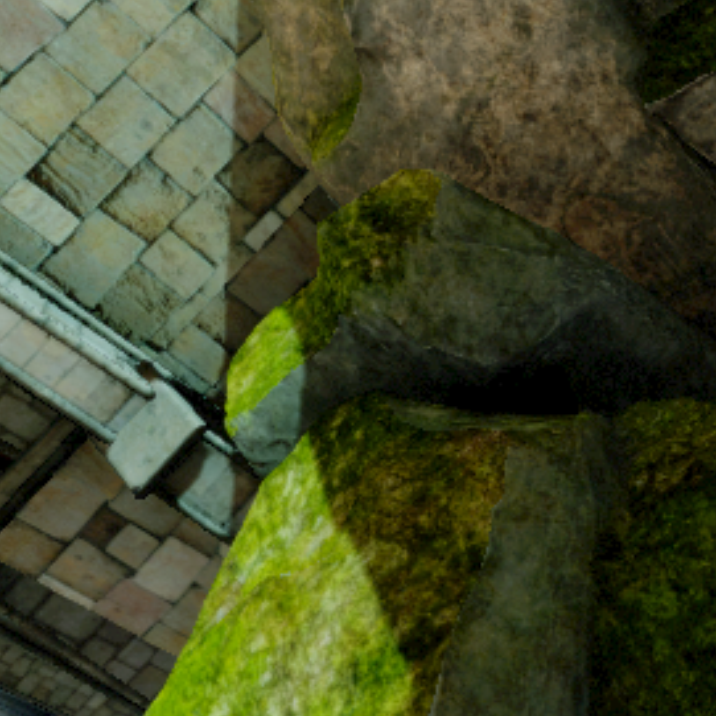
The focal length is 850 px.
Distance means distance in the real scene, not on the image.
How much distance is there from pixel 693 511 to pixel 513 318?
1752 mm

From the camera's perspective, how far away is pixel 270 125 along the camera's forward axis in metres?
8.50

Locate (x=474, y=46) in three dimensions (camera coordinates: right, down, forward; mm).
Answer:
(816, -2151, 5576)

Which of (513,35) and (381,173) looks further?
(381,173)

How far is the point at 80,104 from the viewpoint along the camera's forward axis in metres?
8.09

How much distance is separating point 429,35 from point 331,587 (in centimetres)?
370

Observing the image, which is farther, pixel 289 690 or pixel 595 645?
pixel 289 690

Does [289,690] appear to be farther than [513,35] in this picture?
No

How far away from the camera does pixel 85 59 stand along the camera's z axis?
7978 mm

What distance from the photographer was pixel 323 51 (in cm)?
644

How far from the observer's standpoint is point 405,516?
3.92 m

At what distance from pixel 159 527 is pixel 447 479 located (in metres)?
6.17

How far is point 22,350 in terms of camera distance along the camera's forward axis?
26.0 ft

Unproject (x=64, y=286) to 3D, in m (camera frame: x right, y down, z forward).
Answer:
(-2.64, -0.73, 8.55)

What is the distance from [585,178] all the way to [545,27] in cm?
110

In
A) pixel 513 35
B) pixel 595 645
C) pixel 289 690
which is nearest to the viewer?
pixel 595 645

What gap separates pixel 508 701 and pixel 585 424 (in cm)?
134

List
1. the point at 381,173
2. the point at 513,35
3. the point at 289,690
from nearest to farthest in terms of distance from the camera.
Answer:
the point at 289,690, the point at 513,35, the point at 381,173

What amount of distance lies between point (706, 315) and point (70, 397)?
5.54 metres

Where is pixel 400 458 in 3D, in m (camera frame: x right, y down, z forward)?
(0.25, 0.48, 4.30)

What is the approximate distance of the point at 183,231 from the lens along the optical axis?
8.63 m

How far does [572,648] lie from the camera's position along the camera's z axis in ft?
10.8

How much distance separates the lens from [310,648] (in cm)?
368
